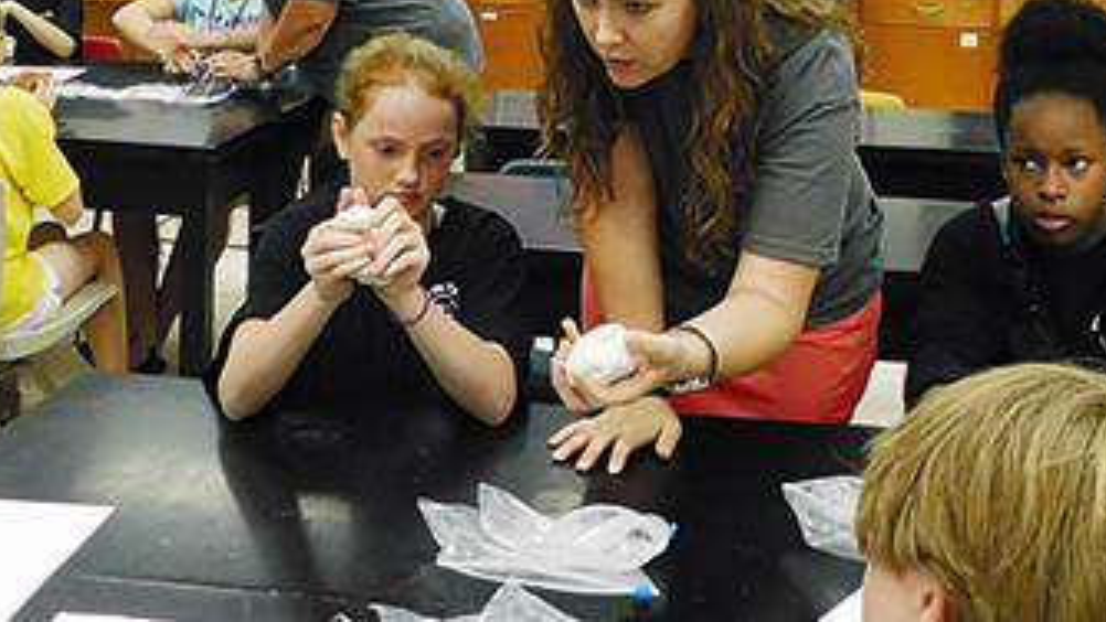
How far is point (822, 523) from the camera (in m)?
1.489
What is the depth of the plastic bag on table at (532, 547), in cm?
142.4
